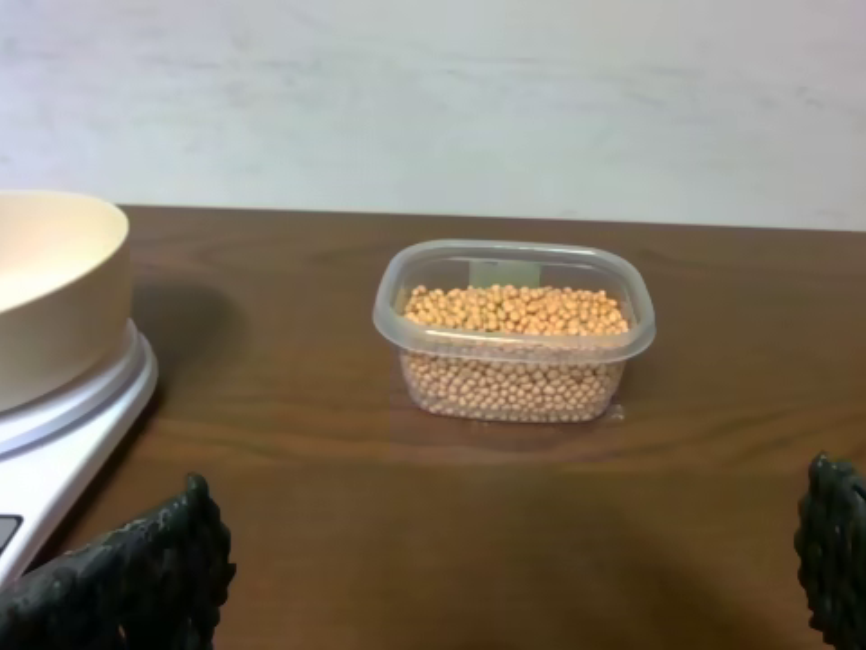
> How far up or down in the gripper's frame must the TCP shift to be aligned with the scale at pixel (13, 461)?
You'd move 10.6 centimeters down.
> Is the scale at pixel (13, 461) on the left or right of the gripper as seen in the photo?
Left, as far as I can tell.
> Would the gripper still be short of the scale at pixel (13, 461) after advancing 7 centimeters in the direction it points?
yes
